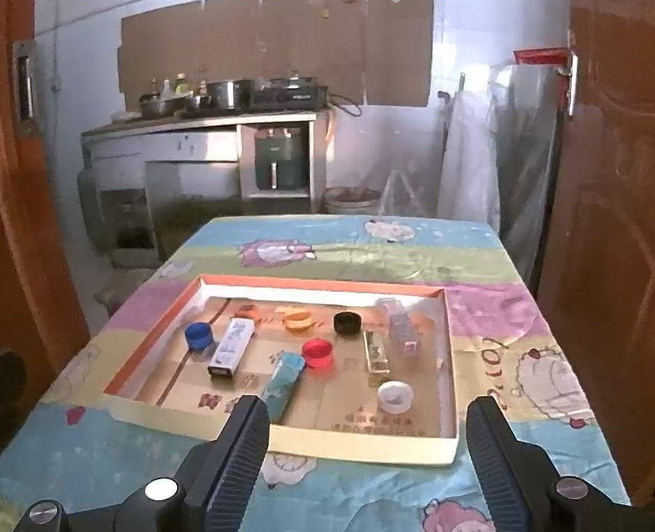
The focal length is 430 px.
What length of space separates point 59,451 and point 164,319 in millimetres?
186

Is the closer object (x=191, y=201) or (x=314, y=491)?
(x=314, y=491)

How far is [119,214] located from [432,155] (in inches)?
66.61

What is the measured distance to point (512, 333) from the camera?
0.440 meters

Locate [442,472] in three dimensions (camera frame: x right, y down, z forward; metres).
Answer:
(0.082, 0.151, 0.280)

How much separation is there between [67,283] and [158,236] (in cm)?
174.9

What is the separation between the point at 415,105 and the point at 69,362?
2072 millimetres

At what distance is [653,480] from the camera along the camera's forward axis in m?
0.494

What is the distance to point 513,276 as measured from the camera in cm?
57.0

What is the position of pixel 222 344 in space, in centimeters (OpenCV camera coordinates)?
(-10.5, 7.7, 41.5)

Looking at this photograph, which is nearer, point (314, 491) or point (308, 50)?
point (314, 491)

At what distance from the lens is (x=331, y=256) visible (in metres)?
0.638

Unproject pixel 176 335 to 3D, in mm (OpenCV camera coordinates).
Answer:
(-170, 74, 453)

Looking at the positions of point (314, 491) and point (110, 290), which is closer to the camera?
point (314, 491)

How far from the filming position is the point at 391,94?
209.4 cm

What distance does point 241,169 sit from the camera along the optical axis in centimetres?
186.6

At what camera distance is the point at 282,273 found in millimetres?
593

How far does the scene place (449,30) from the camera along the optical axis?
1.917 m

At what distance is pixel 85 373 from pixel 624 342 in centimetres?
86.4

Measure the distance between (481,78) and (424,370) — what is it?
2066 millimetres

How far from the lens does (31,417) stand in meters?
0.332

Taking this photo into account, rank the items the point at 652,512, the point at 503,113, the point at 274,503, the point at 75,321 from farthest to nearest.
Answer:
1. the point at 503,113
2. the point at 75,321
3. the point at 274,503
4. the point at 652,512

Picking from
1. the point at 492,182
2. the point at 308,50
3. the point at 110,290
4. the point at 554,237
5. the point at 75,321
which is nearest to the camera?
the point at 75,321
